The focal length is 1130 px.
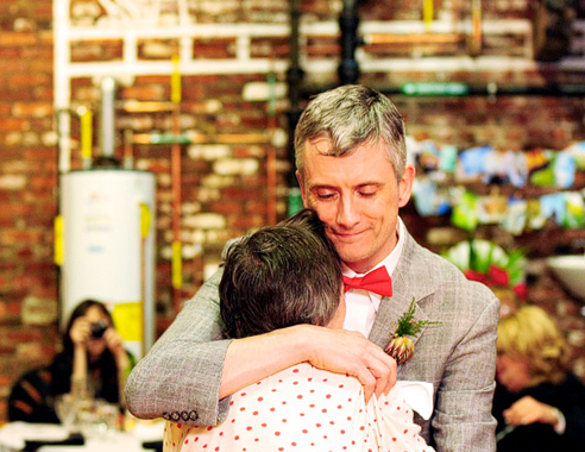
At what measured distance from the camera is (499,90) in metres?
5.52

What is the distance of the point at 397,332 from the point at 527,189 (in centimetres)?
411

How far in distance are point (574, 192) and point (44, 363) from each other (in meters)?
2.82

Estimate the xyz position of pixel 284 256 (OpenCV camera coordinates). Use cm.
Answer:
(-1, 4, 150)

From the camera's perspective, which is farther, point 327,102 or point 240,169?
point 240,169

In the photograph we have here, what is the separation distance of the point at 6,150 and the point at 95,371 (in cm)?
176

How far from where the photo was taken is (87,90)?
19.1 ft

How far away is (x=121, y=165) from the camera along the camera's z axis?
18.6ft

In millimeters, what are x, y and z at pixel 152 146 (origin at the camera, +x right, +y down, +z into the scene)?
(-711, -401, 5781)

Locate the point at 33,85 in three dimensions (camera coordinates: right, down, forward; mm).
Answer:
(-1330, -723, 5863)

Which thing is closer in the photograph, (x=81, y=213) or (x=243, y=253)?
(x=243, y=253)

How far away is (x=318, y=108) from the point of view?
1.64 m

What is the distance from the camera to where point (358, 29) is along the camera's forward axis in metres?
5.67

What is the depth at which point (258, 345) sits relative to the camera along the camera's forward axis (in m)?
1.47

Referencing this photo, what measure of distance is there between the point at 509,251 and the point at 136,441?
2.40 meters

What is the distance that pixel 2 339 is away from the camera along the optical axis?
5840mm

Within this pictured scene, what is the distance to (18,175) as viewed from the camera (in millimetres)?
5862

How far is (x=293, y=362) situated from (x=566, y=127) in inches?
174

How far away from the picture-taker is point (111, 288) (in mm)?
5218

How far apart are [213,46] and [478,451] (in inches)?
172
